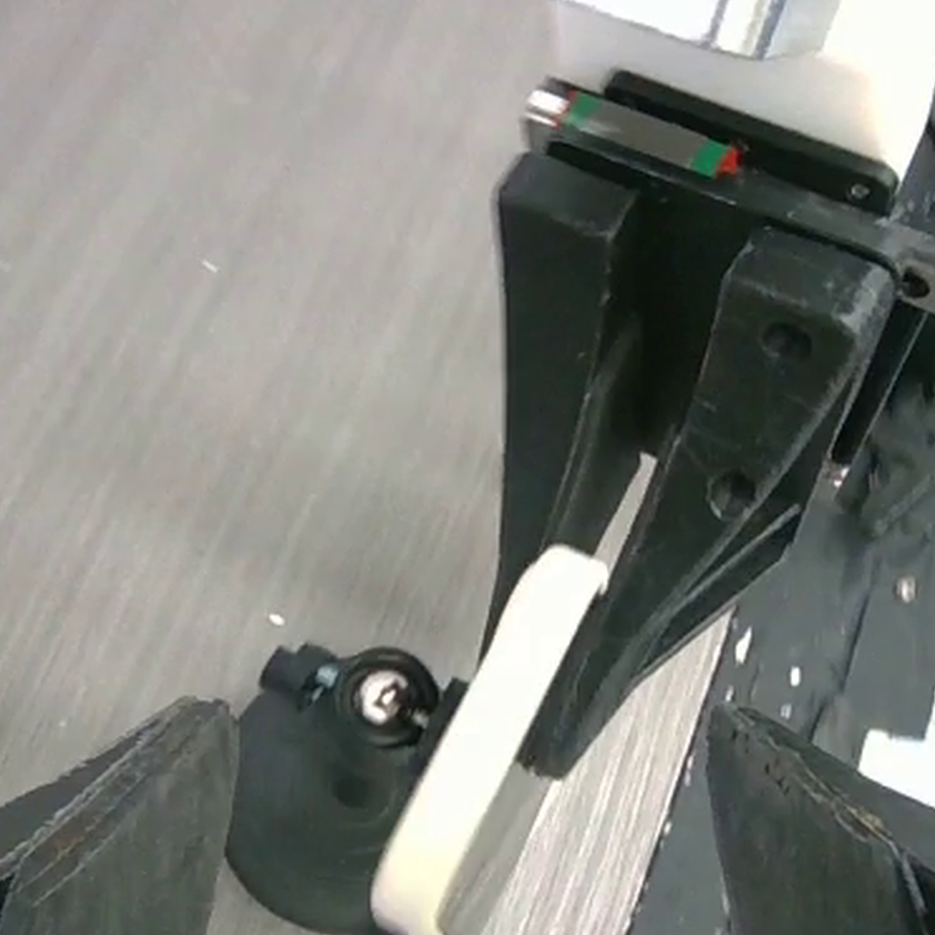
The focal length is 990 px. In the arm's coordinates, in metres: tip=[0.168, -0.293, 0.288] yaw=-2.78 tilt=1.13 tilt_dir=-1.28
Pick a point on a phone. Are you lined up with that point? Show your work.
Phone: at (485, 747)
Going straight down, the gripper lands at: (452, 737)
Gap right in the image ≈ 0.005 m
Gap up in the image ≈ -0.002 m
Image right, in the arm's axes = (cos(yaw), sin(yaw)) = (cos(-2.78), sin(-2.78)) = (-0.935, -0.354)
Image up, in the arm's axes = (-sin(yaw), cos(yaw)) = (0.354, -0.935)
Move = gap right · image right + gap up · image up = 0.005 · (-0.935, -0.354) + (-0.002) · (0.354, -0.935) = (-0.005, 0.000) m
Goal = tip + move = (0.168, -0.293) + (-0.005, 0.000) = (0.163, -0.293) m
Distance to move = √((-0.005)² + 0.000²) = 0.005 m
Lined up (within 0.02 m)? 0.005 < 0.02, so yes
